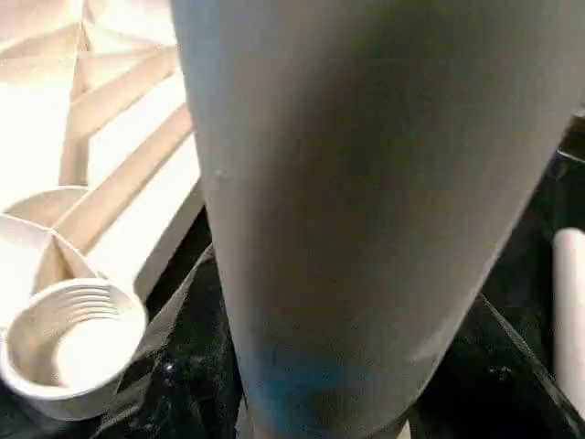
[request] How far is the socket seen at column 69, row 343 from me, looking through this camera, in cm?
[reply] The camera is 15 centimeters from the socket seen at column 69, row 343.
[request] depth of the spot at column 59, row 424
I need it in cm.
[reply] I'd say 15 centimeters.
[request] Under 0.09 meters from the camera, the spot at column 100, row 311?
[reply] Nope.
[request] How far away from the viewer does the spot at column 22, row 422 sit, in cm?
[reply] That's 15 centimeters.
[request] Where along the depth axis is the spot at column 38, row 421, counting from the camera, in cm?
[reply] 15 centimeters.
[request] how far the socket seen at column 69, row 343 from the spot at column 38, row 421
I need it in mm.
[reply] Best guess: 34 millimeters.
